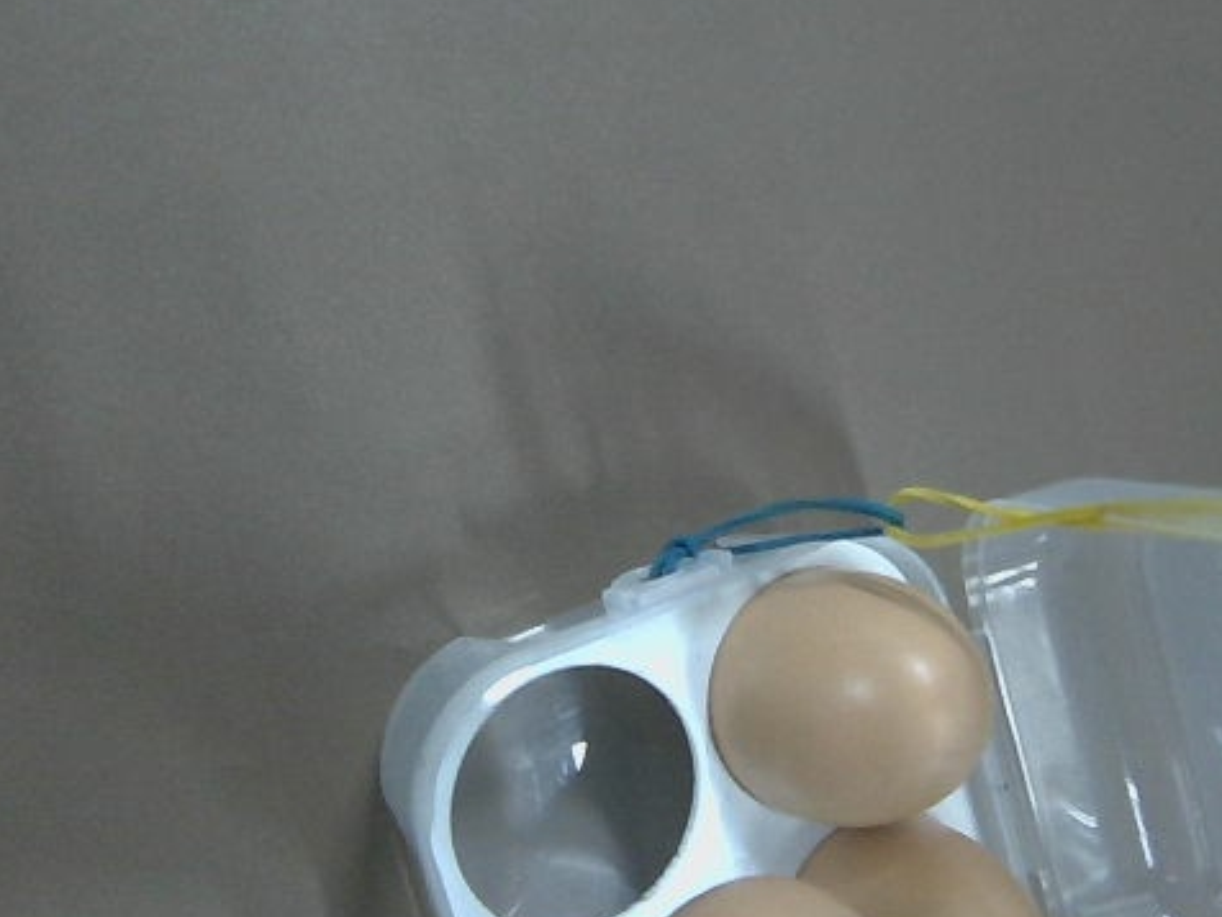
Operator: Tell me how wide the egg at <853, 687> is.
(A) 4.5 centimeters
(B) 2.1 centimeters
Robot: A
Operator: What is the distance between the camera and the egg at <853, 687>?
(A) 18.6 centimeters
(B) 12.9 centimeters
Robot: A
